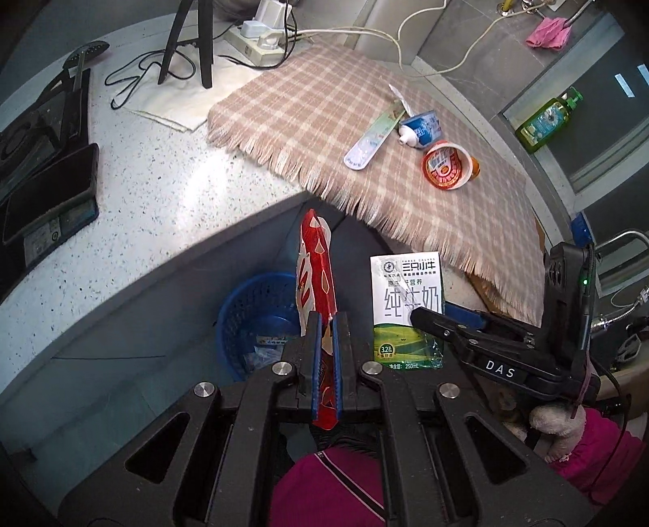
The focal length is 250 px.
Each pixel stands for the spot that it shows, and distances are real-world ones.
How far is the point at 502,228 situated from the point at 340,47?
20.68 inches

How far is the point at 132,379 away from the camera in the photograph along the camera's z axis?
0.659 metres

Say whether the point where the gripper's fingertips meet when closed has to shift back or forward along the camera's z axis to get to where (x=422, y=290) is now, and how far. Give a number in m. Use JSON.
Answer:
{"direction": "forward", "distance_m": 0.067}

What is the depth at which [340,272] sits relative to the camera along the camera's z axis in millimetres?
482

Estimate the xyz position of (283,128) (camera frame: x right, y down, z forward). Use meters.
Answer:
(-0.050, -0.151, 0.266)

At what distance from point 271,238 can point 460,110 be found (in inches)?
26.29

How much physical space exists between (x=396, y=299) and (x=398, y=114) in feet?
1.037

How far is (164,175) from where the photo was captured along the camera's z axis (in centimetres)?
20.6

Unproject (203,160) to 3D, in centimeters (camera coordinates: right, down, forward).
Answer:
(-12.9, -10.1, 22.7)

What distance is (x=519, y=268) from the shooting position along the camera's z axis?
340mm

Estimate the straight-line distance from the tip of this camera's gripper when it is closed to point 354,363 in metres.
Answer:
0.049

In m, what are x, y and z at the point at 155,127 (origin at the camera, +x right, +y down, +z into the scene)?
(-0.205, -0.155, 0.219)

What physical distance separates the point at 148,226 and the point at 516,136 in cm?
86.6

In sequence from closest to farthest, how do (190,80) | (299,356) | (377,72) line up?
(299,356)
(190,80)
(377,72)

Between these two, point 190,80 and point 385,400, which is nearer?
point 385,400

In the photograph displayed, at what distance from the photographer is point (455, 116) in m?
0.501

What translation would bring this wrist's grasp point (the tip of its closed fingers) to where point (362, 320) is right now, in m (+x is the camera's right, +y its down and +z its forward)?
(0.077, 0.098, 0.372)

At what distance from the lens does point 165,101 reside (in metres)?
0.232

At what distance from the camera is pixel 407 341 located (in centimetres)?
19.1

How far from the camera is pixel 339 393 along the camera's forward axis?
0.232 ft

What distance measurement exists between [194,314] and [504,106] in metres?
0.962

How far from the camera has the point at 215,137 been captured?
0.234 m

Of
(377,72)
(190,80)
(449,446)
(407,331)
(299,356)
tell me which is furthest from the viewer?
(377,72)

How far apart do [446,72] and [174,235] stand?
820 mm

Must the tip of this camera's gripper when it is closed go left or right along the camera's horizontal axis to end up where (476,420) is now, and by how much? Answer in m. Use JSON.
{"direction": "right", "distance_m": 0.043}

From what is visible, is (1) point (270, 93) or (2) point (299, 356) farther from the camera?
(1) point (270, 93)

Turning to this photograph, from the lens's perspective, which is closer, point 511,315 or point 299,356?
point 299,356
